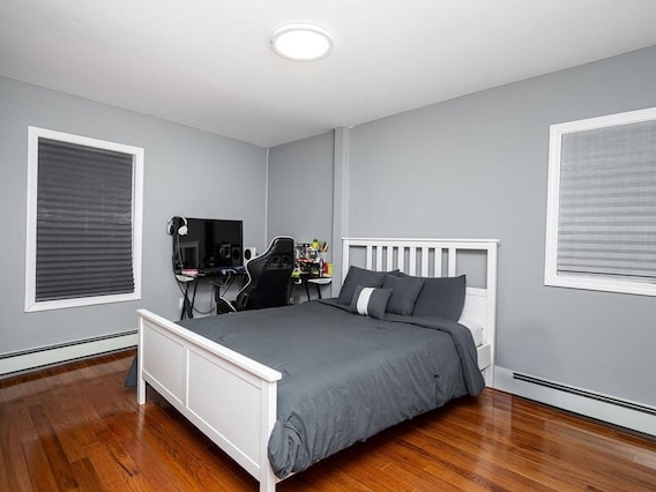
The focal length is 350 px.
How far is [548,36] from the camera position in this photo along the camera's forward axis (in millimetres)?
2234

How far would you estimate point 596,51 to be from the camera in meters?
2.40

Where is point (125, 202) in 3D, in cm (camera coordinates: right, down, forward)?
(-215, -46, 376)

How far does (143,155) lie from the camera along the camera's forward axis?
12.6 feet

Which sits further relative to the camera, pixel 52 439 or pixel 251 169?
pixel 251 169

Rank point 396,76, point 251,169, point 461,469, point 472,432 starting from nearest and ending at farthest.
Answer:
point 461,469
point 472,432
point 396,76
point 251,169

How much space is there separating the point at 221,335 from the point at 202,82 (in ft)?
6.96

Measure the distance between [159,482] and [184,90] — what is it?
2.97 meters

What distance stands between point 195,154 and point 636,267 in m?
4.37

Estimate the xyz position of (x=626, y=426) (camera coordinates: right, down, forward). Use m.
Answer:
(1.99, 1.21, 2.35)

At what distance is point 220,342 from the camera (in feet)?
7.20

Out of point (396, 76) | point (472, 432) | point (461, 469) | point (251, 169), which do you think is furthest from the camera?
point (251, 169)

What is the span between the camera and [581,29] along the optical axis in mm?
2155

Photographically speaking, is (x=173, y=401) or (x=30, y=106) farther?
(x=30, y=106)

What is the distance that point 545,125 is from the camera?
2.73 metres

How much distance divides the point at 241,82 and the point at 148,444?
8.94 feet

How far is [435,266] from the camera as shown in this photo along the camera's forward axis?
3.26 m

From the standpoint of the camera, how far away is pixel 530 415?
8.30 ft

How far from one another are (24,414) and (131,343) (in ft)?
4.55

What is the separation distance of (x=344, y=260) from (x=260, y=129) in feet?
6.25

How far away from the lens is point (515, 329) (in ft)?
9.42

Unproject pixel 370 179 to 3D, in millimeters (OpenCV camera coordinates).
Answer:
(463, -728, 3877)
